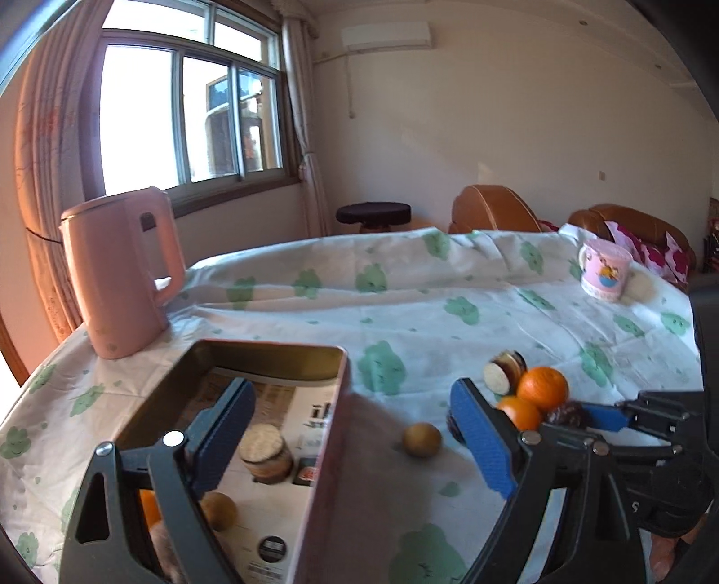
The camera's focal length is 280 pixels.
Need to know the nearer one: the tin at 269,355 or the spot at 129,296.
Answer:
the tin at 269,355
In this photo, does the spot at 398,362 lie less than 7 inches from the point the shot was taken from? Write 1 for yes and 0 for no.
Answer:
0
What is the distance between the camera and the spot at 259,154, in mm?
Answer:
1748 millimeters
